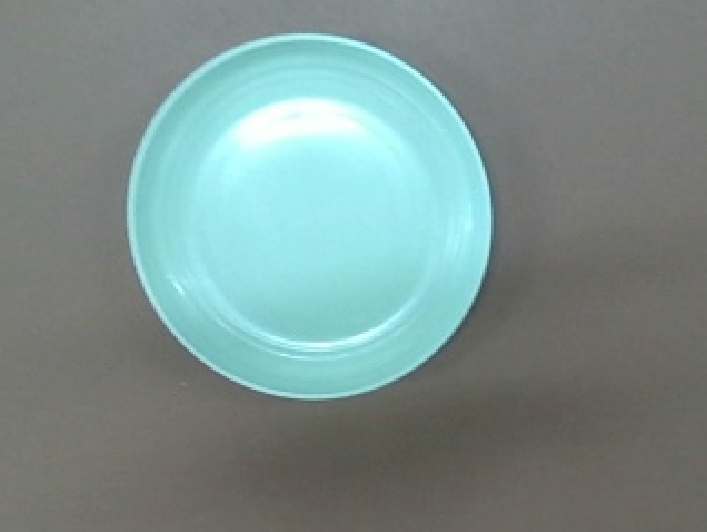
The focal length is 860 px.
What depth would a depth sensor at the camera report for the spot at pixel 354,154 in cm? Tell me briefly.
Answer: The spot at pixel 354,154 appears at a camera distance of 48.1cm.
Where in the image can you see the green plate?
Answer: 310,217
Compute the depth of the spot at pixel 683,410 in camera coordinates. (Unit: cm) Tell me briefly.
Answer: The spot at pixel 683,410 sits 50.5cm from the camera.
